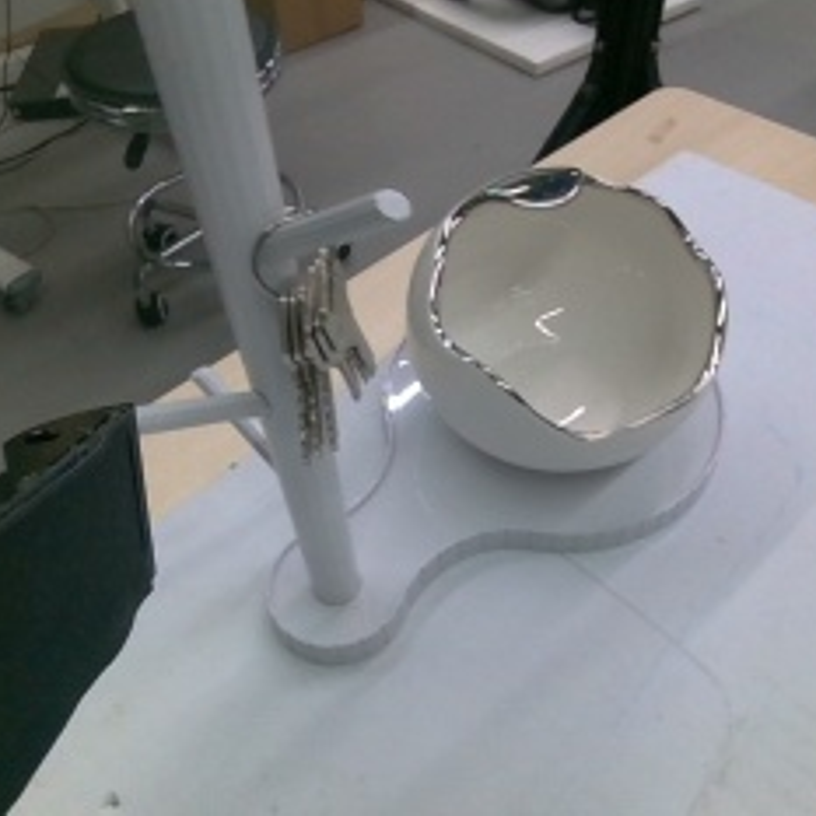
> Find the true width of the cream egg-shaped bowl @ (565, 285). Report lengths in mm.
About 125 millimetres
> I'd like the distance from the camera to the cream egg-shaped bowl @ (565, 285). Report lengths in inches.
About 14.3 inches
